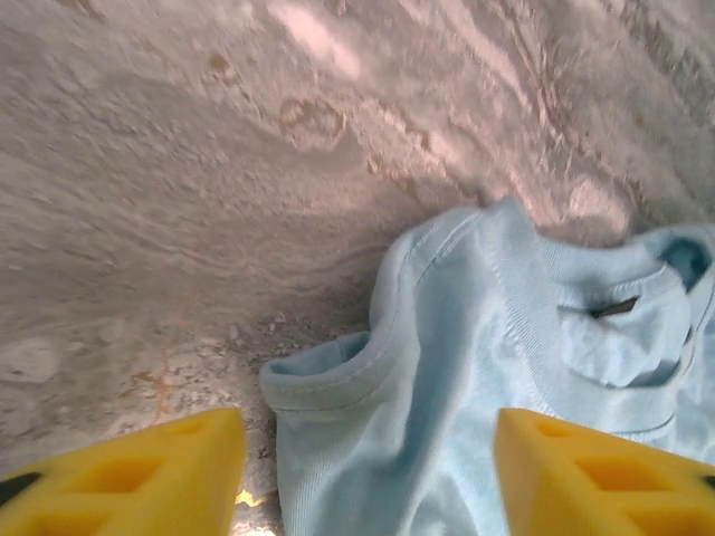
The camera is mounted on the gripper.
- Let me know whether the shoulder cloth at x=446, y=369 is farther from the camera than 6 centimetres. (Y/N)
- Y
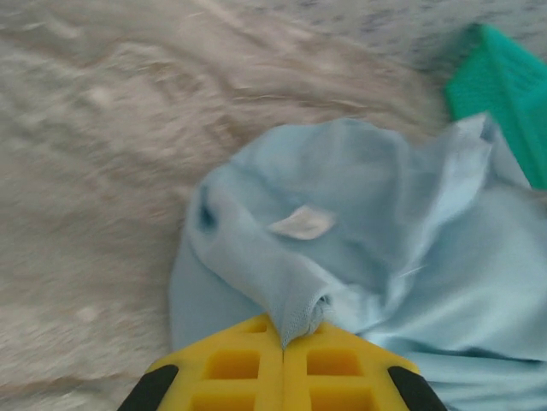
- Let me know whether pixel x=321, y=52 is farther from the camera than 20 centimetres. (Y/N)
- Y
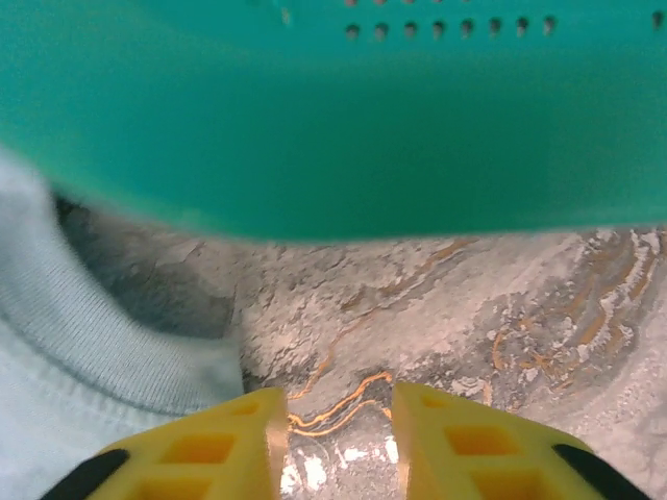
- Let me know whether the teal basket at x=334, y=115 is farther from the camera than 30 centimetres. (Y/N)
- N
